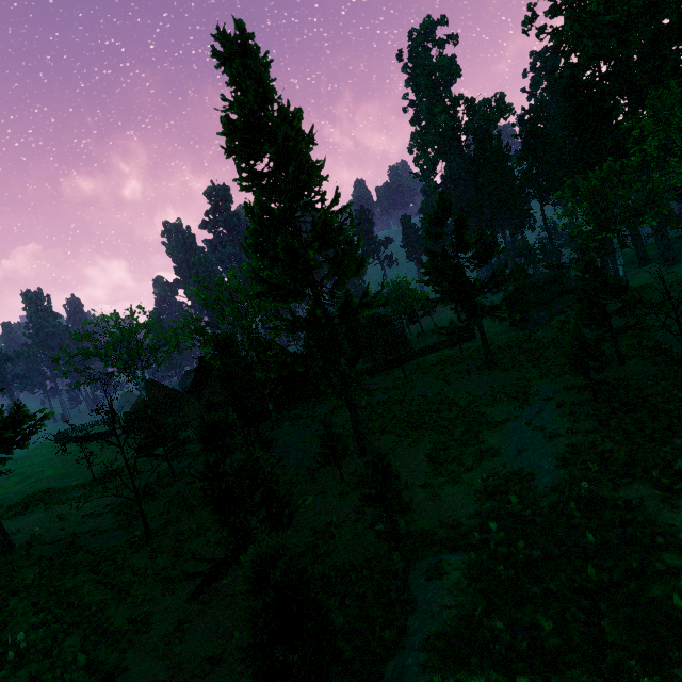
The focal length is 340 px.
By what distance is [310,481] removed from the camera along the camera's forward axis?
19328mm

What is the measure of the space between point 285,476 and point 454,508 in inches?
408

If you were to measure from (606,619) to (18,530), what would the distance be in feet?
89.3

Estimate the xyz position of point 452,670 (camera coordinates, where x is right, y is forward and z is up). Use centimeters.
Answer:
(191, 586, -567)

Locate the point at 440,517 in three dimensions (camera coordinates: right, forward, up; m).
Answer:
(3.83, 13.12, -6.78)

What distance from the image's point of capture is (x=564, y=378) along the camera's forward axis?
2041cm

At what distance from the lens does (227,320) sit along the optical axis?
1028 inches

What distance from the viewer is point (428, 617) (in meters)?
7.54

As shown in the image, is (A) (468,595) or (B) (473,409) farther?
(B) (473,409)

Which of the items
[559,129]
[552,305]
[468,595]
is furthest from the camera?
[559,129]

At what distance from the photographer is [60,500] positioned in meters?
24.0

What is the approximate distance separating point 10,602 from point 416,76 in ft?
283

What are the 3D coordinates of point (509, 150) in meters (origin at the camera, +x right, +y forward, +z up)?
(30.74, 62.06, 34.62)

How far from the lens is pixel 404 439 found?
21469 millimetres

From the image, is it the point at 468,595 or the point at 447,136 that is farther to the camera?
the point at 447,136

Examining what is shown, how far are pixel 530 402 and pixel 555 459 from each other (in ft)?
24.4

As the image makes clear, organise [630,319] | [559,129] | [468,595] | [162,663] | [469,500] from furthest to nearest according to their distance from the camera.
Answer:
[559,129] > [630,319] > [469,500] > [162,663] > [468,595]

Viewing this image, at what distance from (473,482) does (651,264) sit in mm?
42438

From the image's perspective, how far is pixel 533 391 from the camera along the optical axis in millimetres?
21250

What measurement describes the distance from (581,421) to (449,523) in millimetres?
7674

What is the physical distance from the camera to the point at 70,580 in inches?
512

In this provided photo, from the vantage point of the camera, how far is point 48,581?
12.8 metres

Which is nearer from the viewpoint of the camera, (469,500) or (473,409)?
(469,500)
